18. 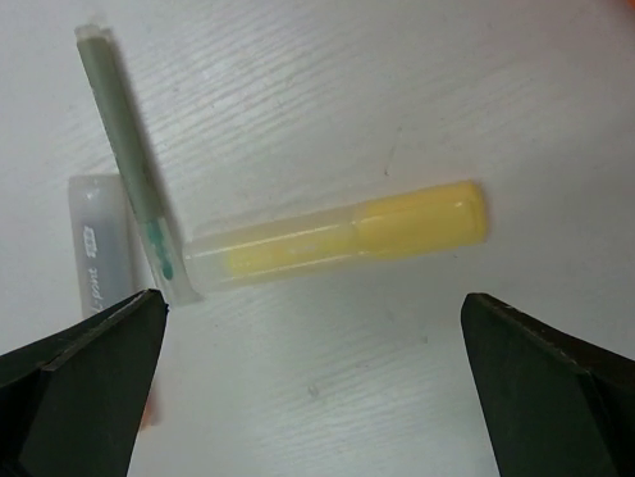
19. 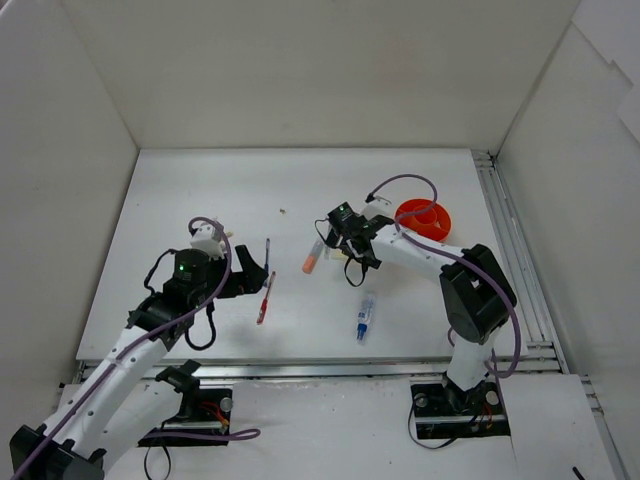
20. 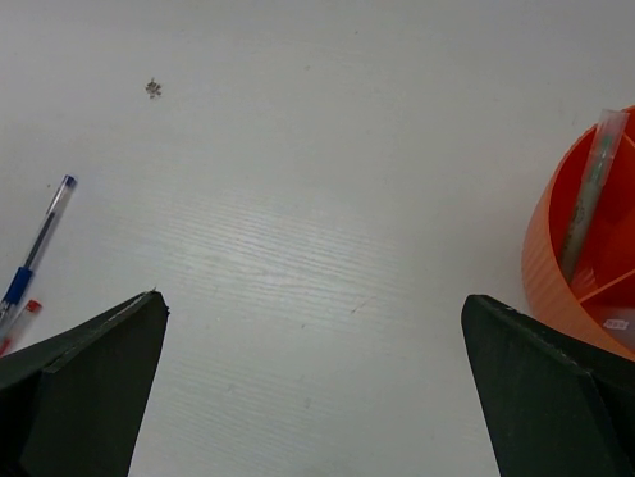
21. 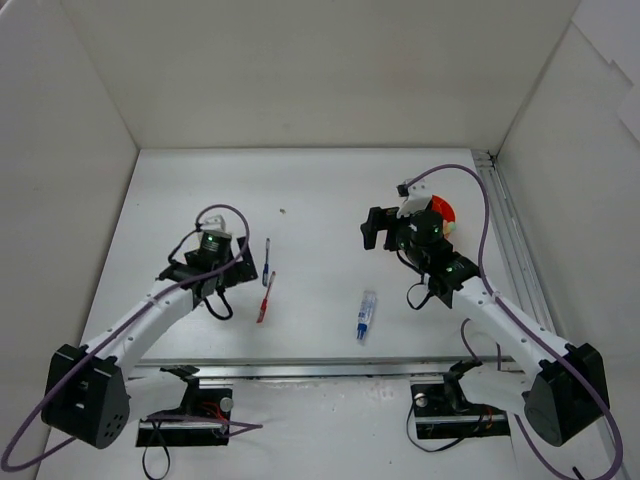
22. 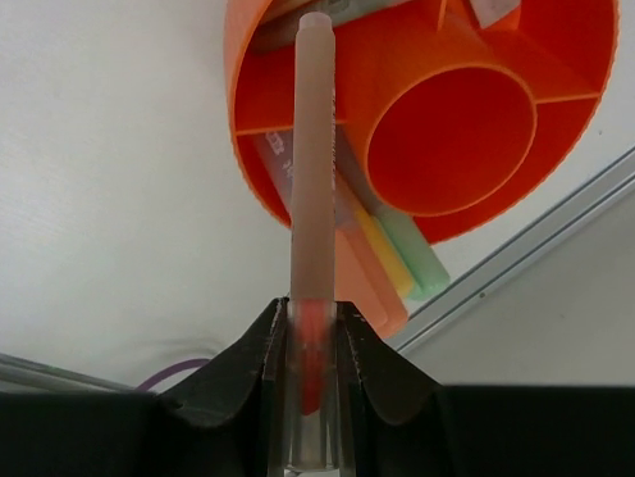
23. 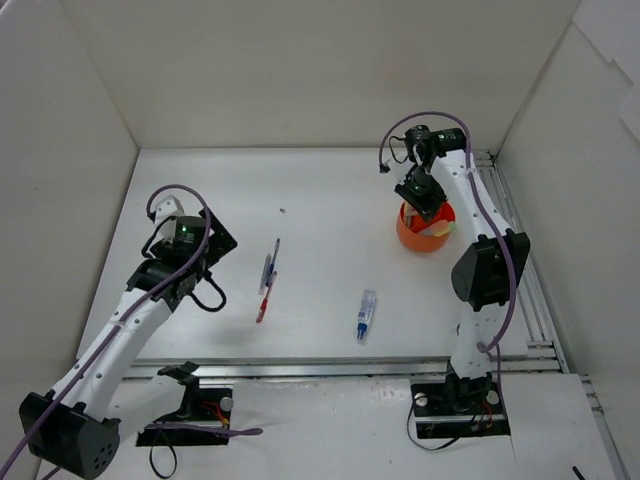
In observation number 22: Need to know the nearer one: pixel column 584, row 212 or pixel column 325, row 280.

Pixel column 325, row 280

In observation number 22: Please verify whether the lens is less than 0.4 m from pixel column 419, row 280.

Yes

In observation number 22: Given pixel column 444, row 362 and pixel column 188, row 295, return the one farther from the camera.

Pixel column 444, row 362

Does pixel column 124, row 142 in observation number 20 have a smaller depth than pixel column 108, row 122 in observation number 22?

No

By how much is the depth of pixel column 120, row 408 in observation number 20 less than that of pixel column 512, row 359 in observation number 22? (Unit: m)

0.375 m

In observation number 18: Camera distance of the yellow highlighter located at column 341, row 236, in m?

0.195 m

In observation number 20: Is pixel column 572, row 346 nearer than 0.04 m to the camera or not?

No

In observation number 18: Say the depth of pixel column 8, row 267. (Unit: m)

0.233 m

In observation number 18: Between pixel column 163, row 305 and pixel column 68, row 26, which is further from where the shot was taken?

Pixel column 68, row 26

